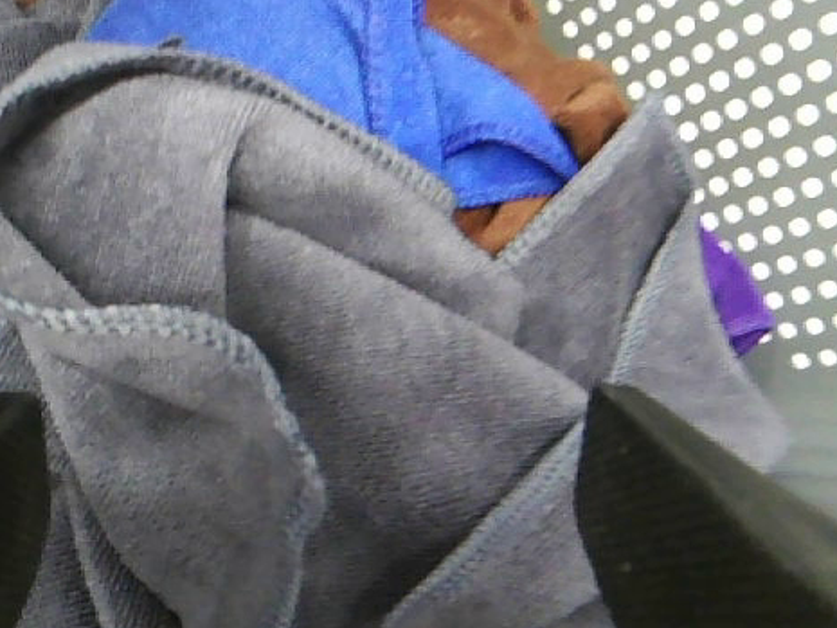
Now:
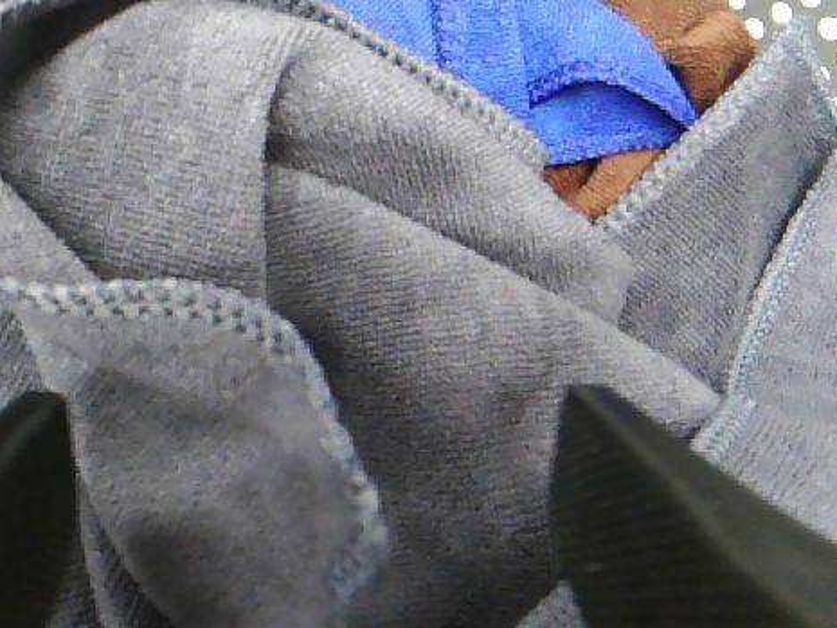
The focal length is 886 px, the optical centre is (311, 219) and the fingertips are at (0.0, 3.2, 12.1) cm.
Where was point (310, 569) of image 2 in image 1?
[264, 528]
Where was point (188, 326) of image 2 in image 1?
[168, 341]
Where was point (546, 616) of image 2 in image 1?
[449, 570]
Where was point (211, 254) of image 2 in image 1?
[181, 284]
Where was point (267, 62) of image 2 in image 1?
[227, 131]
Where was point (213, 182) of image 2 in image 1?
[183, 226]
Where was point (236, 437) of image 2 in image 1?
[204, 429]
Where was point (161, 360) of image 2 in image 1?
[146, 369]
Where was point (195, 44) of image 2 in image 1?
[169, 116]
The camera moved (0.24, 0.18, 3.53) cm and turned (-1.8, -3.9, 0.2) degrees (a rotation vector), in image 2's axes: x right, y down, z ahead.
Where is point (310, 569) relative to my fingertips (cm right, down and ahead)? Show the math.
Same point in image 1: (264, 528)
Lens distortion: small
With the camera's turn undone = (264, 528) rotated by (1.8, 3.9, -0.2) degrees = (326, 497)
Parallax in y = 497 − 569 = -72 px
Pixels from centre = 497 − 219 = 278 px
Depth = (focal length × move down − pixels from centre × move ahead) ÷ parallax = (886 × 0.18 − 278 × 3.53) ÷ (-72) = (159.48 − 981.34) ÷ (-72) = -821.86 ÷ (-72) = 11.4 cm
Right of the camera = (x − centre x) × depth ÷ focal length = (310 − 311) × 11.4 ÷ 886 = 0.0 cm
Down from the camera = (y − centre y) × depth ÷ focal length = (569 − 219) × 11.4 ÷ 886 = 4.5 cm
Offset = (right, down, depth) − fingertips = (0.0, 4.5, 11.4) − (0.0, 3.2, 12.1) = (0.0, 1.3, -0.7) cm
Between the fingers? yes
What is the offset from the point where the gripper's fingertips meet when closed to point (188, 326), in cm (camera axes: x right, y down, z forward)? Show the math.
Same point in image 1: (168, 341)
Lens distortion: small
With the camera's turn undone = (168, 341) rotated by (1.8, 3.9, -0.2) degrees = (230, 312)
Parallax in x = 230 − 188 = 42 px
Pixels from centre = 230 − 311 = -81 px
Depth = (focal length × move right − pixels from centre × move ahead) ÷ parallax = (886 × 0.24 − (-81) × 3.53) ÷ 42 = (212.64 − (-285.93)) ÷ 42 = 498.57 ÷ 42 = 11.9 cm
Right of the camera = (x − centre x) × depth ÷ focal length = (188 − 311) × 11.9 ÷ 886 = -1.7 cm
Down from the camera = (y − centre y) × depth ÷ focal length = (326 − 219) × 11.9 ÷ 886 = 1.4 cm
Offset = (right, down, depth) − fingertips = (-1.7, 1.4, 11.9) − (0.0, 3.2, 12.1) = (-1.7, -1.8, -0.2) cm
Between the fingers? maybe
